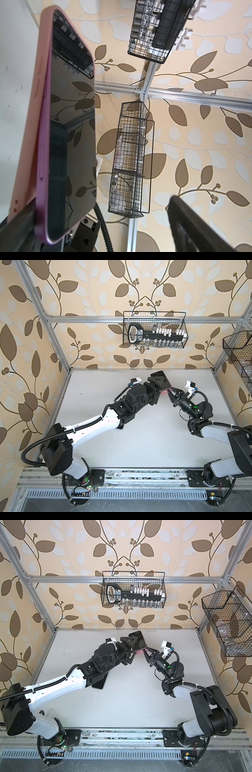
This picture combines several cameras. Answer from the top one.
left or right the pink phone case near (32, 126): left
